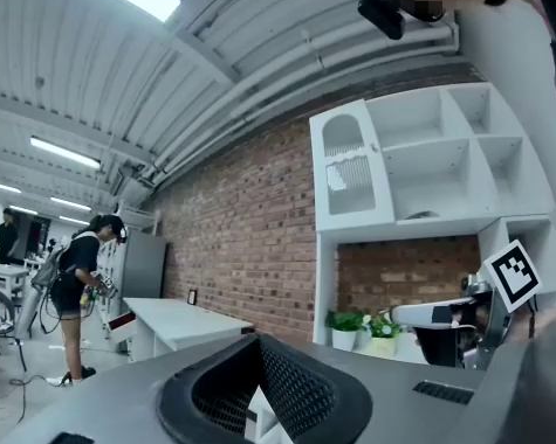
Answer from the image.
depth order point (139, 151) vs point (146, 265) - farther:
Point (139, 151)
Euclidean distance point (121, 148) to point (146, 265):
1.81 m
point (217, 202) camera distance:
1.70 m
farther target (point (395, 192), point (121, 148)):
Point (121, 148)
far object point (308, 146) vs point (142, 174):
Point (142, 174)
